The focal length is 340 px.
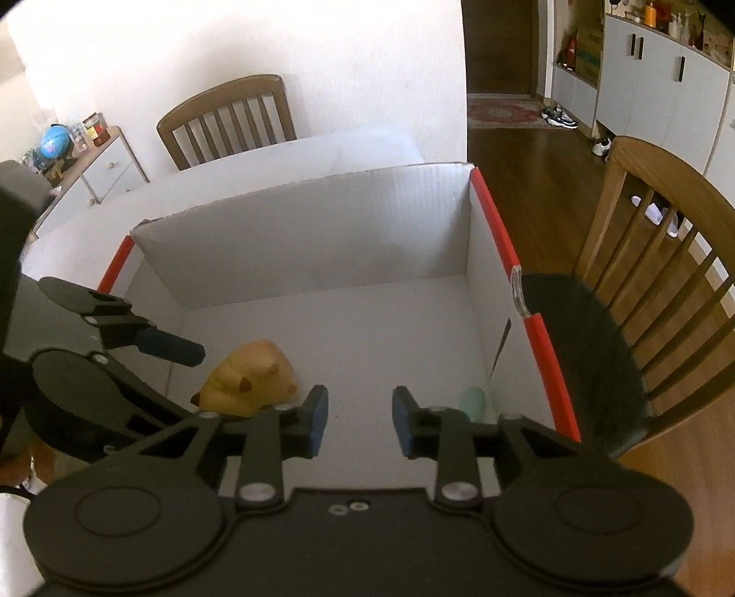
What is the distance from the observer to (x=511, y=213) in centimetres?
146.6

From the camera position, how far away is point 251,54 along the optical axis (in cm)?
72.9

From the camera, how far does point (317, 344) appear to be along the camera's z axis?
26.2cm

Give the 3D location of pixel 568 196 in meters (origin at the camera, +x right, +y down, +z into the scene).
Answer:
(1.045, -0.698, 1.483)

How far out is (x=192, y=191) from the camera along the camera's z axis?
43.6 centimetres

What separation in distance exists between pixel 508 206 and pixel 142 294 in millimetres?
1620

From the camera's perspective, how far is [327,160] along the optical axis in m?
0.404

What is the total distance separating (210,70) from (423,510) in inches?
46.15

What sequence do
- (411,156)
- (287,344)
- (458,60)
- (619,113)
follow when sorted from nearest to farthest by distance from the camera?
(287,344) → (411,156) → (458,60) → (619,113)

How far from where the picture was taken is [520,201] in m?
1.504

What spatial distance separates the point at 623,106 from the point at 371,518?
6.194 feet

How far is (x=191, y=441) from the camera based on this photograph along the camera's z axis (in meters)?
0.083

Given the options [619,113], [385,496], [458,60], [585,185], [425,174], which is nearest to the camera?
[385,496]

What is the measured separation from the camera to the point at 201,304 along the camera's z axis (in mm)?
296

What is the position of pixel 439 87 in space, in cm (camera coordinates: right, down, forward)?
(22.6, -74.6, 85.5)

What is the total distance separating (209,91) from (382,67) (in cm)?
50.5

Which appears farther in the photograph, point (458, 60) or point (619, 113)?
point (619, 113)

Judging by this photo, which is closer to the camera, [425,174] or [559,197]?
[425,174]

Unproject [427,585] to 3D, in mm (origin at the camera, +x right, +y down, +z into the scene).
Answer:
(9, 36, 39)

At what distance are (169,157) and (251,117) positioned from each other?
1.218ft

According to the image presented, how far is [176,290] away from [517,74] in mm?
2617

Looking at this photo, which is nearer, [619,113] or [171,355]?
[171,355]

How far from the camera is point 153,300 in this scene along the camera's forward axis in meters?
0.256
